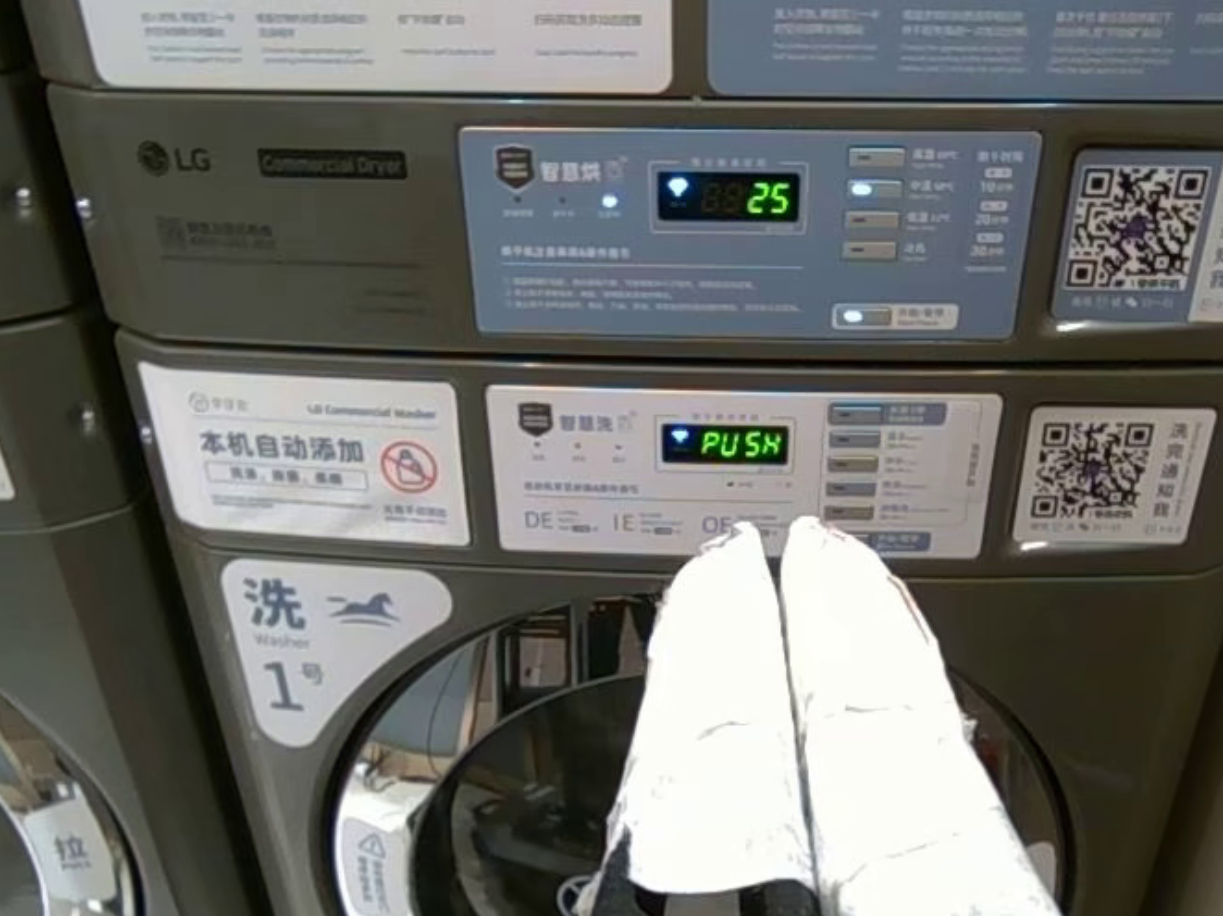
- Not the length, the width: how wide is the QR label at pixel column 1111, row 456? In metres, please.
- about 0.104 metres
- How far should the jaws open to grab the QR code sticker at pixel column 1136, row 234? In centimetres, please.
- about 6.6 centimetres
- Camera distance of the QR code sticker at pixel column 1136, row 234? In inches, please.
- about 24.0 inches
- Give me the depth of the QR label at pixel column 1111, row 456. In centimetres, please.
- about 68.3 centimetres
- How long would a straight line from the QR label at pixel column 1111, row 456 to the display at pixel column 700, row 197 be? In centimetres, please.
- about 27.2 centimetres
